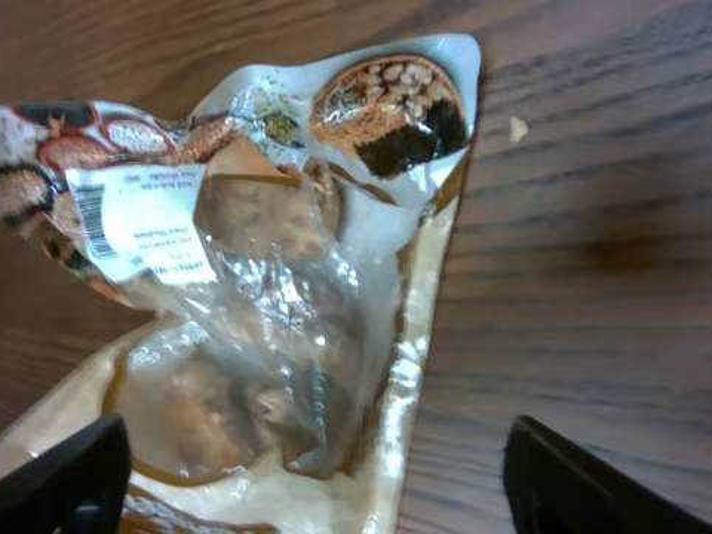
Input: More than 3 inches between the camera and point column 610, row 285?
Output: Yes.
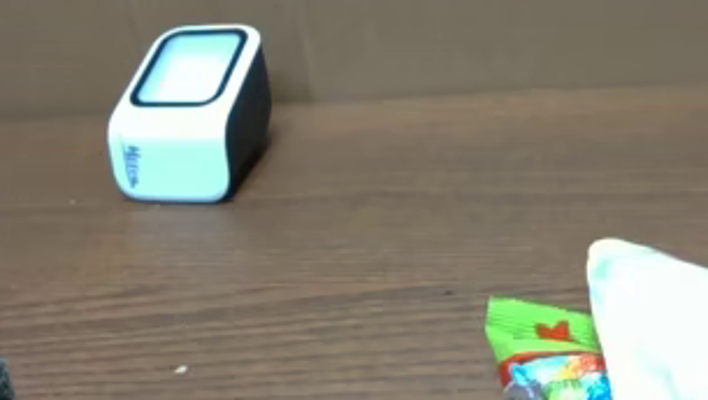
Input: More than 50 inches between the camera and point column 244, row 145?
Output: No.
